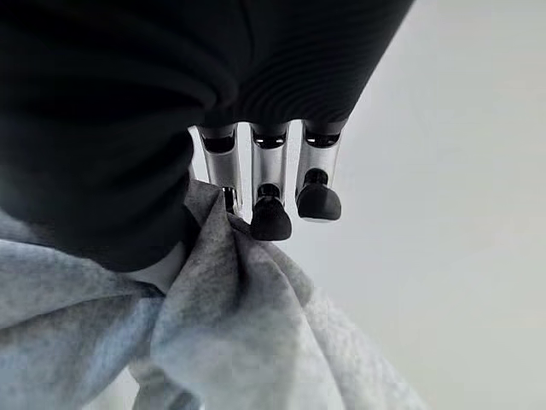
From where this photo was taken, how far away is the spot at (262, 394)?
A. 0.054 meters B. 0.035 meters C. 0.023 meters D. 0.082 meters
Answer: D
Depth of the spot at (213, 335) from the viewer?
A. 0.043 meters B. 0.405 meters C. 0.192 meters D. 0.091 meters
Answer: D
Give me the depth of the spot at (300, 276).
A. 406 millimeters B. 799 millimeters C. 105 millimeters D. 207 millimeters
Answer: C
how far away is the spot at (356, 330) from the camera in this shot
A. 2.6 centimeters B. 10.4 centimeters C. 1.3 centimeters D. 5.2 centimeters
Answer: B
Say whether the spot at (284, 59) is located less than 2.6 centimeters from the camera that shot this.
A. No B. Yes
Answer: A
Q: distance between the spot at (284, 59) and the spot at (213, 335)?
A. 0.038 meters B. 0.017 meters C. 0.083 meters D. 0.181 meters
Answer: C
